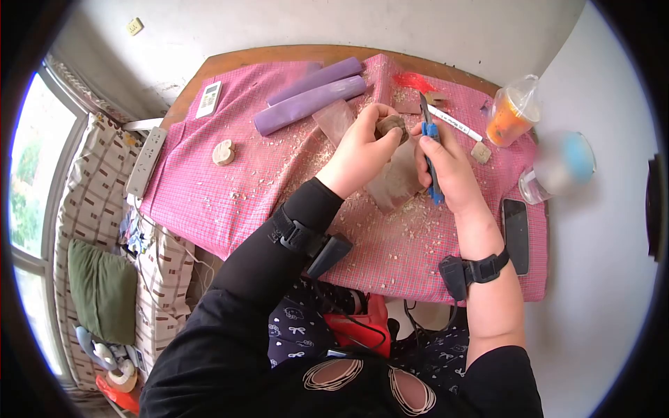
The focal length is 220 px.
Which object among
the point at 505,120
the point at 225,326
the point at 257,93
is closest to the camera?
the point at 225,326

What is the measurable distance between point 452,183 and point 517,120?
230mm

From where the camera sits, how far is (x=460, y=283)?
26.1cm

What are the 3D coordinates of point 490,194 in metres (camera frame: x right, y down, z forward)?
(0.293, -0.024, 0.335)

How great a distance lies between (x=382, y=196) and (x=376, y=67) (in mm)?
303

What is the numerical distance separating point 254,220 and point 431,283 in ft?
1.007

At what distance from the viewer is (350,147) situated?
25.5 centimetres

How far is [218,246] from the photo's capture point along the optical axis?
1.127 feet

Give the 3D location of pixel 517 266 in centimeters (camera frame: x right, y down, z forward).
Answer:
(34.3, 11.2, 28.7)

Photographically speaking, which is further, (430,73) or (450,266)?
(430,73)

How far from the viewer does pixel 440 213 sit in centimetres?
33.3

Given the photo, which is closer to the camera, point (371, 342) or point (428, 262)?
point (428, 262)

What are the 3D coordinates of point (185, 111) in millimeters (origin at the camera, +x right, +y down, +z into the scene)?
(-439, -276, 460)

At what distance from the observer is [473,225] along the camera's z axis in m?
0.243

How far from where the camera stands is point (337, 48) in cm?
48.4

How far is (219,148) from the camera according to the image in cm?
38.0

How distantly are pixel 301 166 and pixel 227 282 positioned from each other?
0.227 metres

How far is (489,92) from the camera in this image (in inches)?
16.71

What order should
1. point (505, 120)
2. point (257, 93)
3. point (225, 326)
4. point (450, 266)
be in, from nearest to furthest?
point (225, 326), point (450, 266), point (505, 120), point (257, 93)

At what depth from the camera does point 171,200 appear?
1.227 ft

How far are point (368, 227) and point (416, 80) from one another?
0.379 metres

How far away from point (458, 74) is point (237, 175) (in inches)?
24.68
